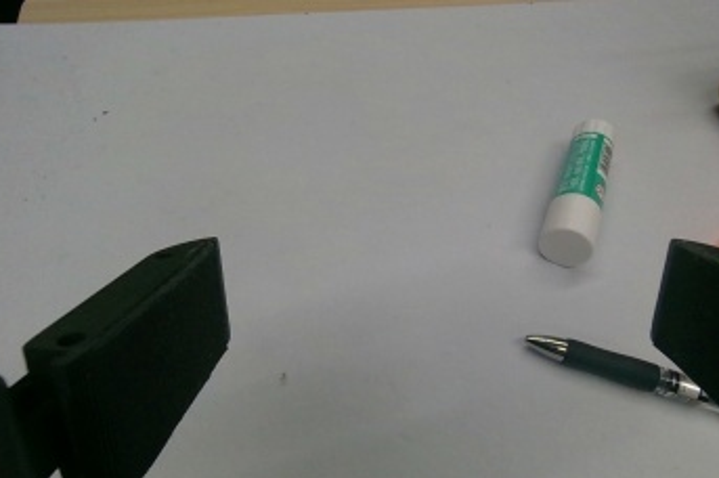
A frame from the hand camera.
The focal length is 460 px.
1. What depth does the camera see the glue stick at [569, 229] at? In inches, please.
8.2 inches
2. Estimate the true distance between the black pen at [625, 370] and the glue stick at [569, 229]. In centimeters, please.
6.5 centimeters
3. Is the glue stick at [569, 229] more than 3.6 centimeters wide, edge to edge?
no
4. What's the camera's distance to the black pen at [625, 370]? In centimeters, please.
18.6 centimeters
